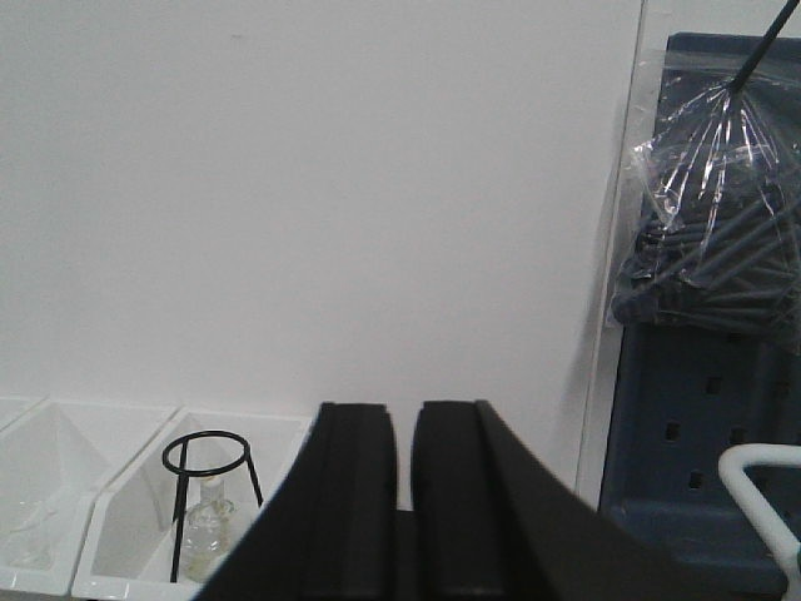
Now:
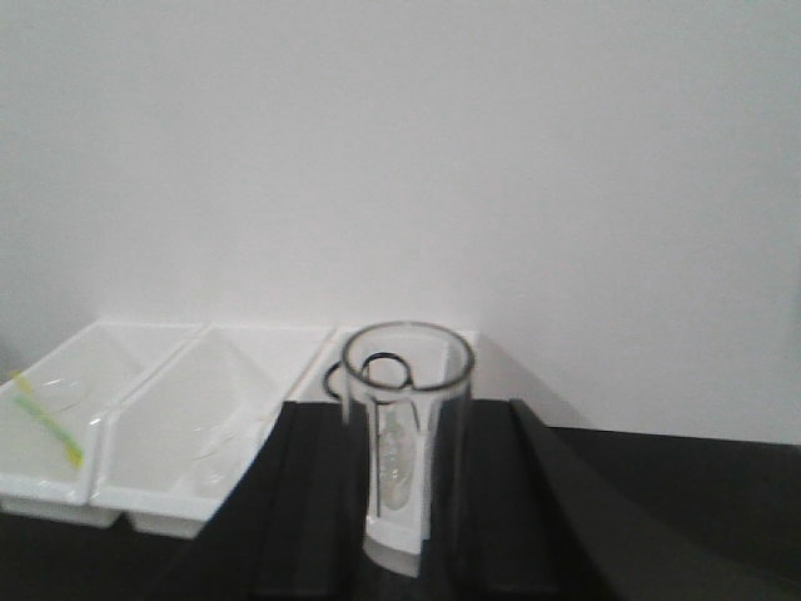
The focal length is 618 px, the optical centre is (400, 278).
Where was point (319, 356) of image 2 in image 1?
[159, 434]
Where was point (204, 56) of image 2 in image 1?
[91, 151]
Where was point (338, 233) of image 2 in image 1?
[195, 320]
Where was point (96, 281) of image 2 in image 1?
out of view
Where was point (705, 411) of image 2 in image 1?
hidden
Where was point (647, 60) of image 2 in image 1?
[460, 213]
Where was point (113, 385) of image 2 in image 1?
out of view
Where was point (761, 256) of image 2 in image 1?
[536, 369]
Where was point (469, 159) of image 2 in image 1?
[320, 269]
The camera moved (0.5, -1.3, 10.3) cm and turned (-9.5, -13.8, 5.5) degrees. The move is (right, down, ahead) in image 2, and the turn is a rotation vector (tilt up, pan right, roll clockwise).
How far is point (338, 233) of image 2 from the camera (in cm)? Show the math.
Match in image 1: (195, 320)
Lens distortion: small
Corrected for the turn = (195, 320) rotated by (9.5, 13.8, -5.5) degrees = (351, 229)
Shift in x = 351 − 338 = 13 px
Pixels from centre = 351 − 400 = -49 px
Depth = (focal length × move right − pixels from centre × move ahead) / shift = (618 × 0.5 − (-49) × 10.3) / 13 = (309 − (-504.7)) / 13 = 813.7 / 13 = 62.6 cm
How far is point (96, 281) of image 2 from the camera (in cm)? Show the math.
Match in image 1: out of view, so can't triangulate
Depth ≈ 74.7 cm
